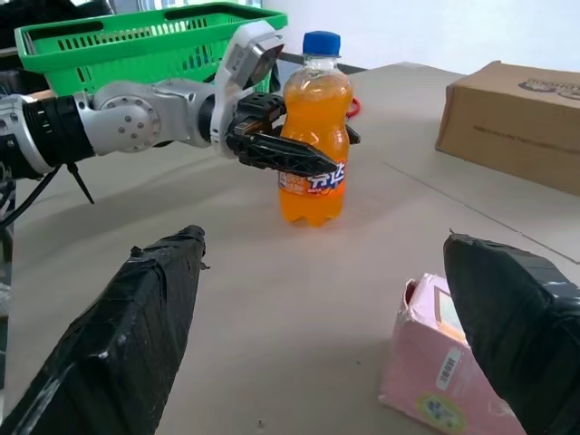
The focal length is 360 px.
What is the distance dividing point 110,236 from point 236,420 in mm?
219

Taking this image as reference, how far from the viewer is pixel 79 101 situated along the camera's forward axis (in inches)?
12.08

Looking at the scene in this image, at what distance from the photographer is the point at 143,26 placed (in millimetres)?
706

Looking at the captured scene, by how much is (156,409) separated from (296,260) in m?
0.233

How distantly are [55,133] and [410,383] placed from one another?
12.85 inches

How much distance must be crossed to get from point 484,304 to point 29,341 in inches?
11.32

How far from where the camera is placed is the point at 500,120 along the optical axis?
39.6cm

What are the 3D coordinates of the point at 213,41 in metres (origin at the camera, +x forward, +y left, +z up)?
(0.601, 0.120, 0.299)

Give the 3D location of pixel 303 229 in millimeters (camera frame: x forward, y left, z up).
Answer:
(334, -17, -11)

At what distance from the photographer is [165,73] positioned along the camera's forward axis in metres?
0.612

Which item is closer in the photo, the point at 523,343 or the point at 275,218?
the point at 523,343

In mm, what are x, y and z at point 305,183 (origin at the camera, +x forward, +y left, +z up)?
(303, -18, 29)

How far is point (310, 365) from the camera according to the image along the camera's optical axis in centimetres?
22.0

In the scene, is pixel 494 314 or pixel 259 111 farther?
pixel 259 111

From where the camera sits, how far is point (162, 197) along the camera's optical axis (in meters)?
0.390

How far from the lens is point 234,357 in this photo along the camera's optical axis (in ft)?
0.743

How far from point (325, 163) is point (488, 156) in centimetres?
25.0

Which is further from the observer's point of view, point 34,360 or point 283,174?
point 283,174

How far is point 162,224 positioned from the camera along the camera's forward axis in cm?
34.9

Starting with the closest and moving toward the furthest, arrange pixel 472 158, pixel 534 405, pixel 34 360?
pixel 534 405
pixel 34 360
pixel 472 158

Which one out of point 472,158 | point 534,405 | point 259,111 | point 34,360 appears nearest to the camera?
point 534,405

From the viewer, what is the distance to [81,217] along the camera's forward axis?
36.4 cm

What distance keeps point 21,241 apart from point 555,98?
551mm
